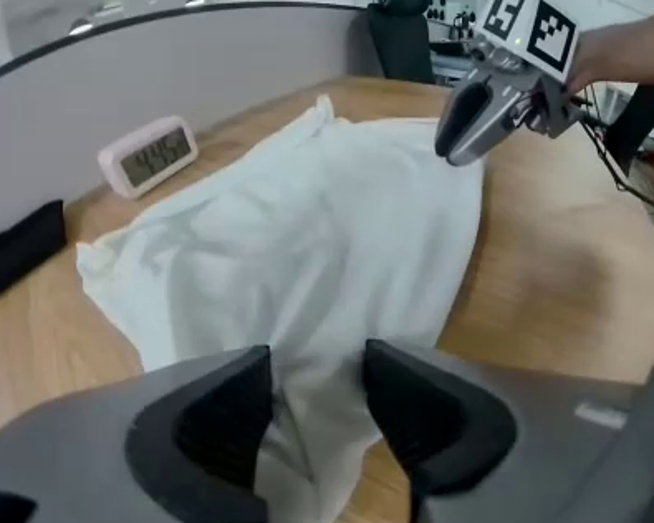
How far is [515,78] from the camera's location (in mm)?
164

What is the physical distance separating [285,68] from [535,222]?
66.9 centimetres

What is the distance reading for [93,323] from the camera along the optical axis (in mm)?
166

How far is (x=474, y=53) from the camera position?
188 mm

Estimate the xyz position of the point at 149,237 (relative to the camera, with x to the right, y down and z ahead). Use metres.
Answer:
(-0.154, -0.017, 0.188)

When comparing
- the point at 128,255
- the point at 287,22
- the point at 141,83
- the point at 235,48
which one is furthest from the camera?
the point at 287,22

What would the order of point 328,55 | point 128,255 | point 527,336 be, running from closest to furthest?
point 527,336
point 128,255
point 328,55

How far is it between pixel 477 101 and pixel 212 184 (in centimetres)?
31.7

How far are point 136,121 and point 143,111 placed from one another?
0.02 metres

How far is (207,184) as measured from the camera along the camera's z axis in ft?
0.83

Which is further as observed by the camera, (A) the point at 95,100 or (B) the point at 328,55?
(B) the point at 328,55

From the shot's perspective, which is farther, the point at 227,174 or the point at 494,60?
the point at 227,174

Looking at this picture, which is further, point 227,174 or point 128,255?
point 227,174

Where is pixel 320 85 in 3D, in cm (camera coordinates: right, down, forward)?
(-1.6, -54.3, 65.7)

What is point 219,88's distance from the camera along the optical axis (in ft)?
1.41

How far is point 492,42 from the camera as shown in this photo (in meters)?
0.16

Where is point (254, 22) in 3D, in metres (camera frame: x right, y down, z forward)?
(-0.163, -0.541, 0.402)

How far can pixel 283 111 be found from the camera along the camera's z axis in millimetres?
485

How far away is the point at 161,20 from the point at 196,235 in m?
0.43

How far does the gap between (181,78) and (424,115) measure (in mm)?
491

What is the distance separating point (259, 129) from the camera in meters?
0.42

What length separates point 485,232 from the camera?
0.22 meters

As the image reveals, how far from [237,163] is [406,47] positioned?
0.97 meters
